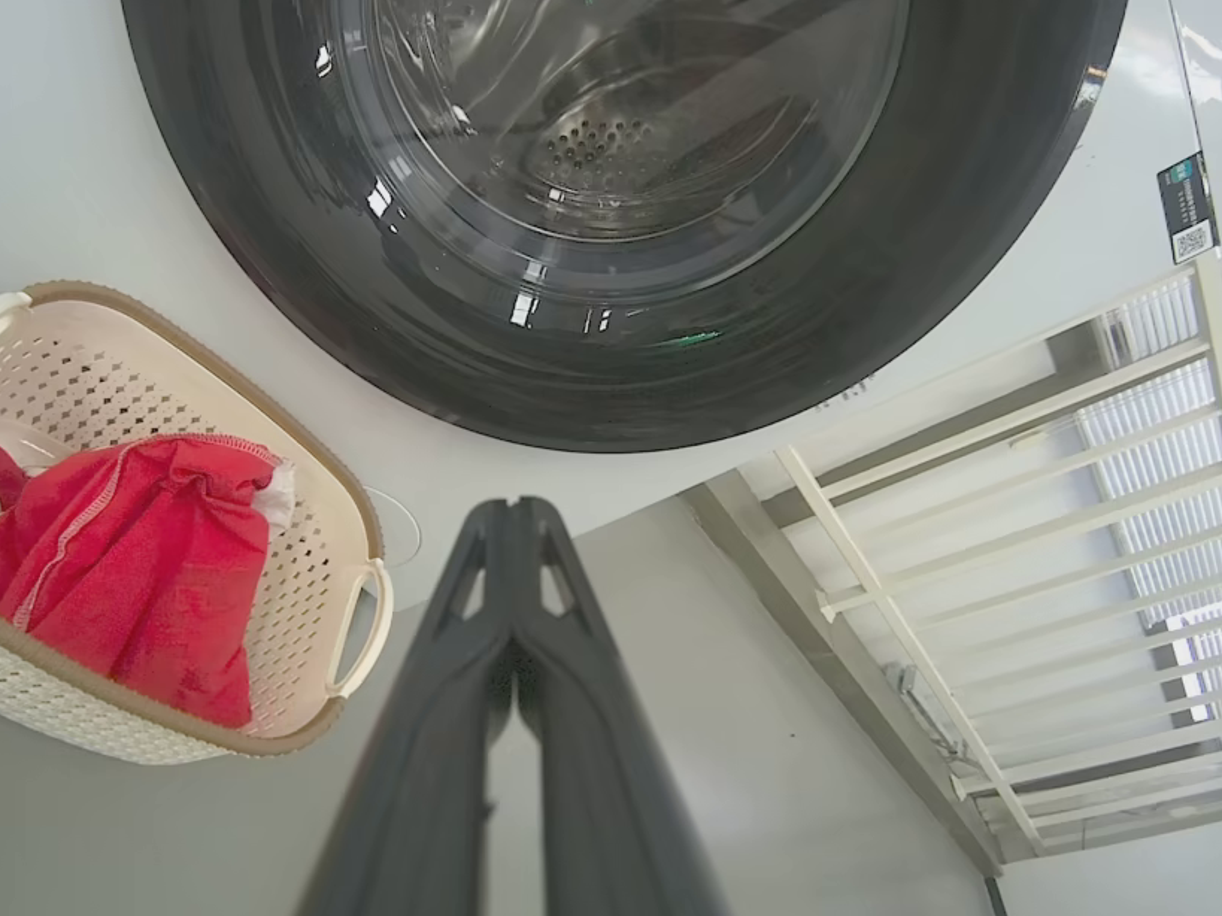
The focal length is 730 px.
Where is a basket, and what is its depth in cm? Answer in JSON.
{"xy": [30, 379], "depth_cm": 46.4}
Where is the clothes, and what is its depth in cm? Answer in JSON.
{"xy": [135, 573], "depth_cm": 39.3}
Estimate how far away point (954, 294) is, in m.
0.40
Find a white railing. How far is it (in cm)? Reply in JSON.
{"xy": [1075, 513], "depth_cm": 156.2}
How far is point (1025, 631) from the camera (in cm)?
175.2
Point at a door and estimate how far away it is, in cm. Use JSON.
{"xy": [625, 155], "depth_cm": 44.9}
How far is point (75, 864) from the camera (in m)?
0.41
